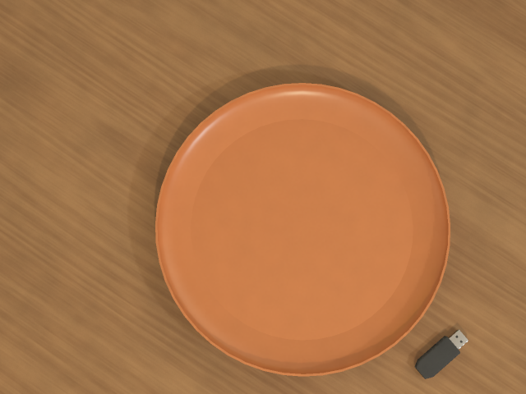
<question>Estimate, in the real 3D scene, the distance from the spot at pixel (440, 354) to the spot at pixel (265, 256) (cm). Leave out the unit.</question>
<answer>17</answer>
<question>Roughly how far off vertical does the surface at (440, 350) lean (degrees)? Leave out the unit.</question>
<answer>90</answer>
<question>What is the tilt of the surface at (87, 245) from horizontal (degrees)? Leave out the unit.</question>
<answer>0</answer>
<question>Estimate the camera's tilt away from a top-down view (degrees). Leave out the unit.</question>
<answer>9</answer>
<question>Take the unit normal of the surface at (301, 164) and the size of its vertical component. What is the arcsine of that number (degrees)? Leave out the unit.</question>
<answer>90</answer>
